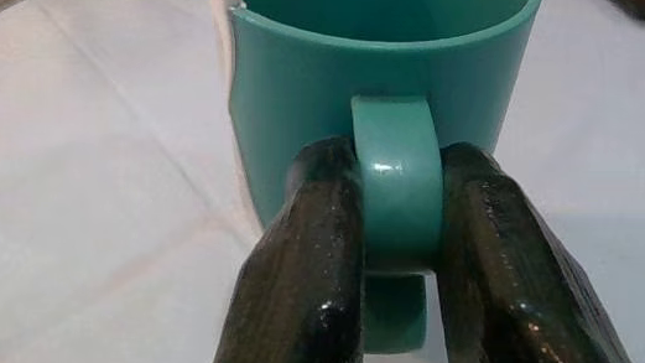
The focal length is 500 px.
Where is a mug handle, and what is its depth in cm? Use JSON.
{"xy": [395, 139], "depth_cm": 8.5}
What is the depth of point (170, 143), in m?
0.276
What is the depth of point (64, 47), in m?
0.423
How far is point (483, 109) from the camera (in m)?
0.106
